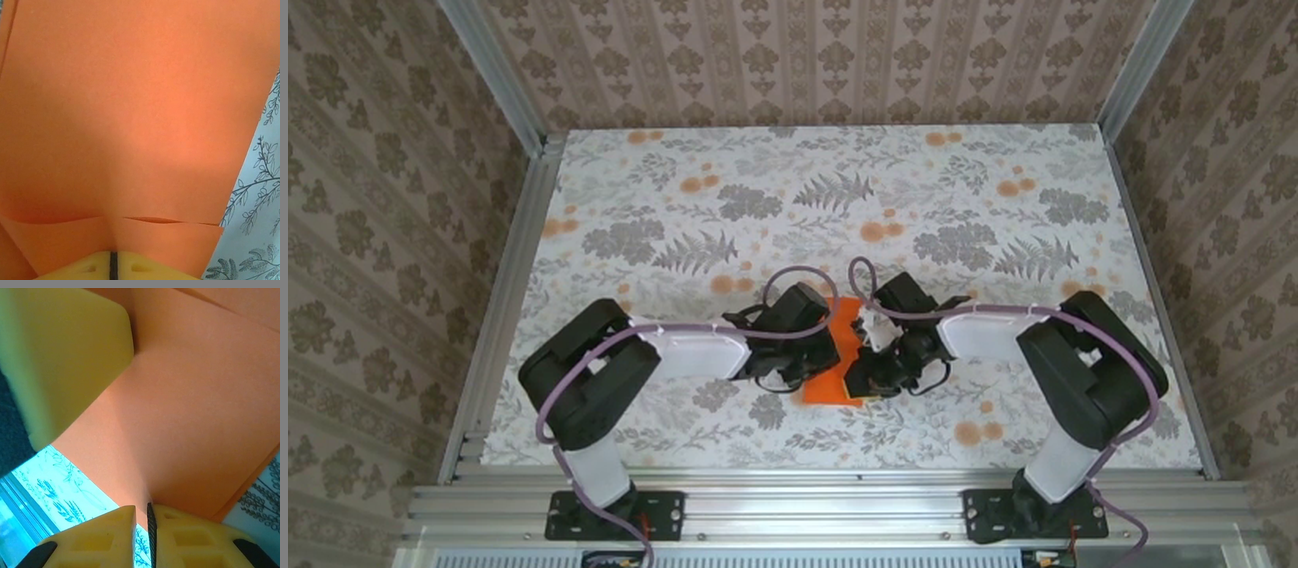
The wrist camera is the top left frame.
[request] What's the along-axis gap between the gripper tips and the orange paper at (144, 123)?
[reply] Around 0.012 metres.
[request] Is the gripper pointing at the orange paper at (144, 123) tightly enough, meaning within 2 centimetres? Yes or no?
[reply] No.
